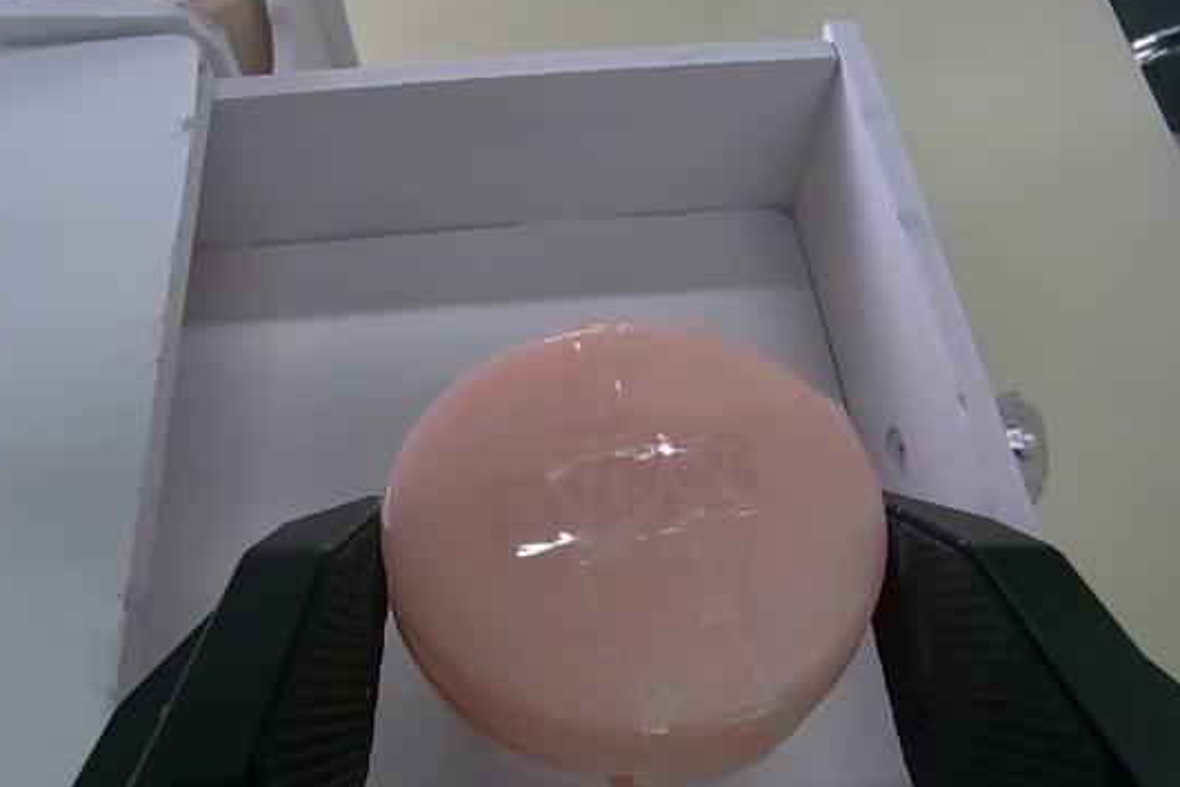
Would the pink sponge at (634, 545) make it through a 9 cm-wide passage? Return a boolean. True
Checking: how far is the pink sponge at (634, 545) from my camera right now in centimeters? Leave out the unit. 9.1
